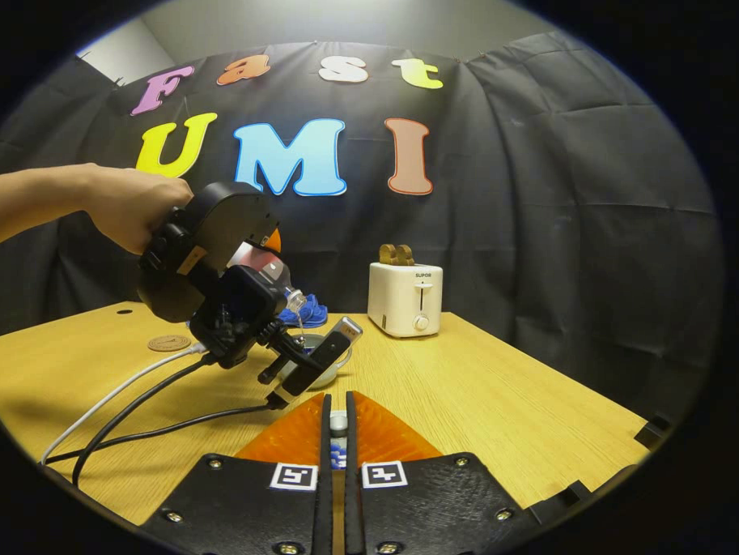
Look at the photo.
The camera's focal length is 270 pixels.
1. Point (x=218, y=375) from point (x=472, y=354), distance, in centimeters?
43.1 centimeters
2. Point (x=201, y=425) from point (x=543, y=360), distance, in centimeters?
78.3 centimeters
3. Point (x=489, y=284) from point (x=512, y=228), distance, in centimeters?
21.5 centimeters
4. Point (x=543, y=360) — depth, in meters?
0.579 meters
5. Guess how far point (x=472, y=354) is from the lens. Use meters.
0.437 meters
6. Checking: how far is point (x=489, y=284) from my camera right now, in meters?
0.755 meters
